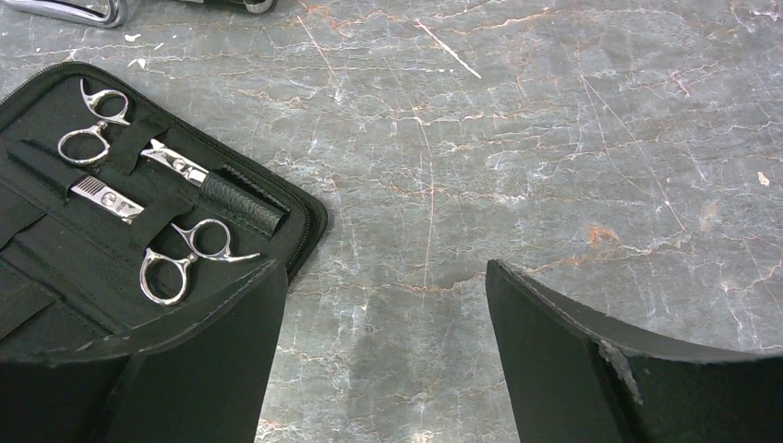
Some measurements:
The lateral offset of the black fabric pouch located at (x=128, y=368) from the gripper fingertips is 3.8 centimeters to the left.
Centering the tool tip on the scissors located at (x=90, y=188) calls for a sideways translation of 17.7 centimeters to the left.
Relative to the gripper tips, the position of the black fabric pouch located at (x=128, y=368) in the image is lower.
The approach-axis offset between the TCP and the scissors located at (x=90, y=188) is 8.4 centimeters.
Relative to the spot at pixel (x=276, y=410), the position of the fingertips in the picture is higher.
